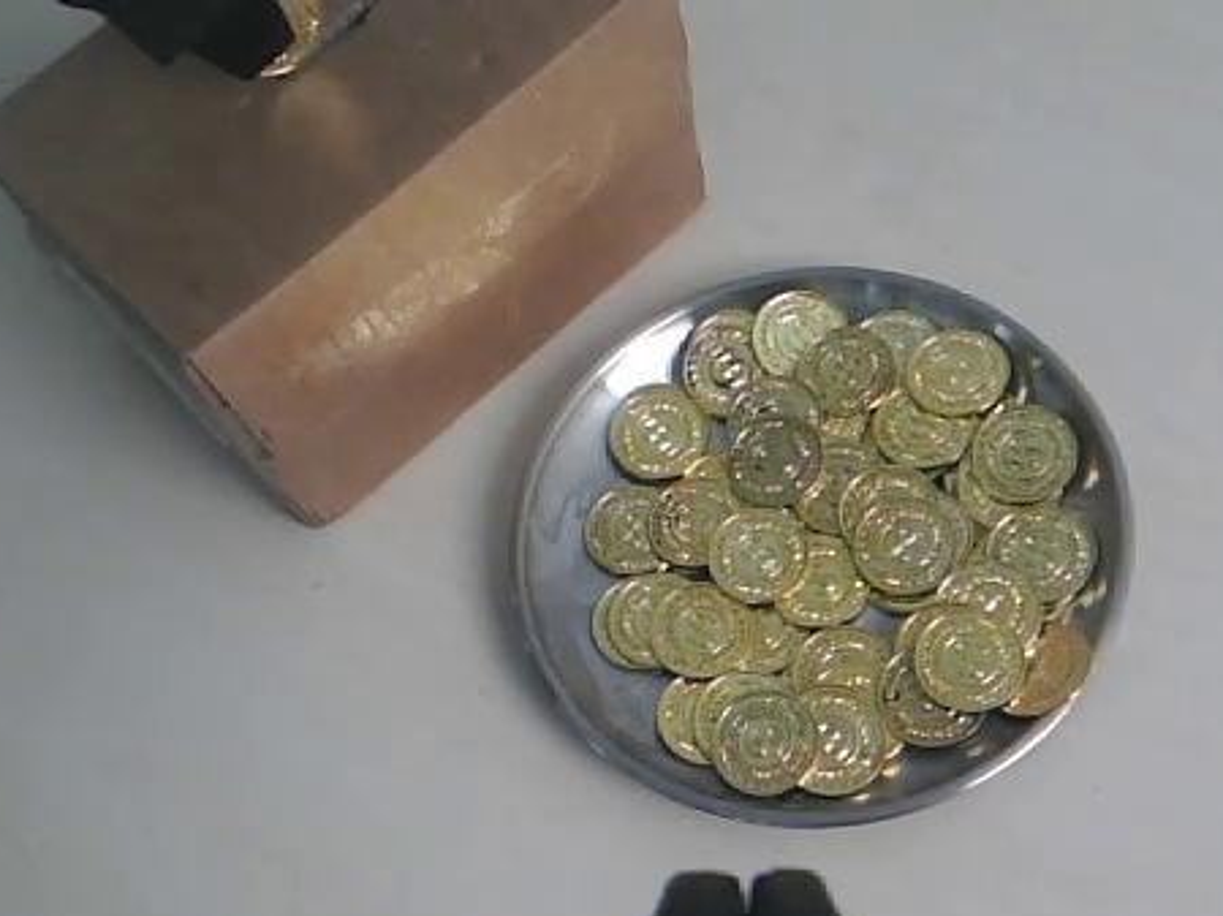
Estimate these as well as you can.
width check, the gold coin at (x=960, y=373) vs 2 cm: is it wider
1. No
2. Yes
2. Yes
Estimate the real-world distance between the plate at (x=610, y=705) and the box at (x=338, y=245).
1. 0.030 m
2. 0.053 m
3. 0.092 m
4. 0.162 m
4. 0.162 m
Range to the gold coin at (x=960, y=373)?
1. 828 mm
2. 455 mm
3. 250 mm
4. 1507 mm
2. 455 mm
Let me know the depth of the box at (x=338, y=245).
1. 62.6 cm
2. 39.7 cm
2. 39.7 cm
